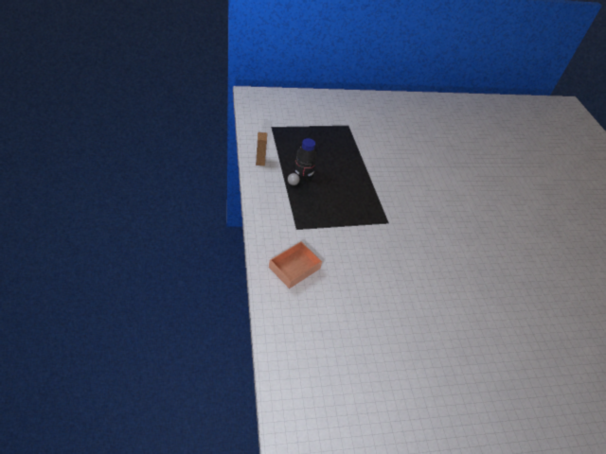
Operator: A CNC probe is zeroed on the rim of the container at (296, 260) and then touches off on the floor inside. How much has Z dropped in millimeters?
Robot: 23 millimetres.
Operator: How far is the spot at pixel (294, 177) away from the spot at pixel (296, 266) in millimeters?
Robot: 249 millimetres.
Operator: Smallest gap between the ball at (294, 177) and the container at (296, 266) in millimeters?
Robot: 190 millimetres.
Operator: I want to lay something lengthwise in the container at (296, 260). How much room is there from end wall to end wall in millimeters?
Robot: 82 millimetres.
